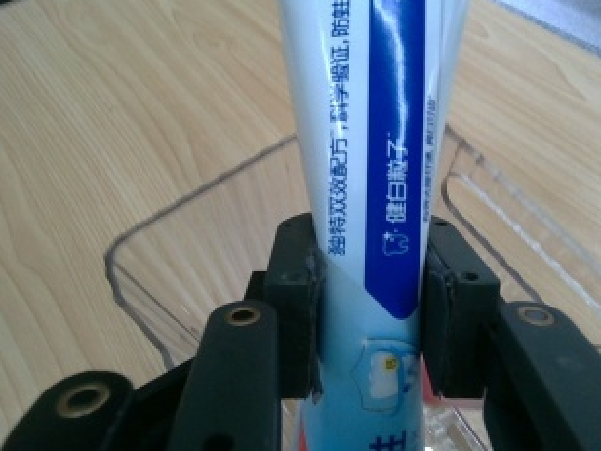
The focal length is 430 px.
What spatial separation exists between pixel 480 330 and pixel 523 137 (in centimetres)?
22.2

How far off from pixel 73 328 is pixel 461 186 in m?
0.21

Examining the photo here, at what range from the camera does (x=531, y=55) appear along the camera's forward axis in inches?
11.50

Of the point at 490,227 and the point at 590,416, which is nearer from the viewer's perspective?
the point at 590,416

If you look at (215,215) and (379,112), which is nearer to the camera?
(379,112)

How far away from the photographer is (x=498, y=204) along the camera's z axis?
0.23 metres

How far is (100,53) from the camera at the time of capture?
12.78 inches

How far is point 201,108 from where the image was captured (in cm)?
28.4

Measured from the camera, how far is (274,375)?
58mm

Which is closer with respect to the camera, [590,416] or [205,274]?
[590,416]

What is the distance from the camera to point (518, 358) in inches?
2.38

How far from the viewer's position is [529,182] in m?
0.23

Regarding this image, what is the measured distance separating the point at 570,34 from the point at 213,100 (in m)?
1.36

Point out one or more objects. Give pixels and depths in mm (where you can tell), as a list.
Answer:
- toothpaste tube (377, 172): 72 mm
- clear plastic box (205, 272)

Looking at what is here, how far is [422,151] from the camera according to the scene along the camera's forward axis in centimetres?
7.2

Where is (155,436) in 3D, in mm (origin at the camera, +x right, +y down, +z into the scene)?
(-21, 30, 62)

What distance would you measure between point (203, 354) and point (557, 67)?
1.055 ft

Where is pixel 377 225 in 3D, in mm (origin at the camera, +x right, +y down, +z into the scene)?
(14, 0, 75)
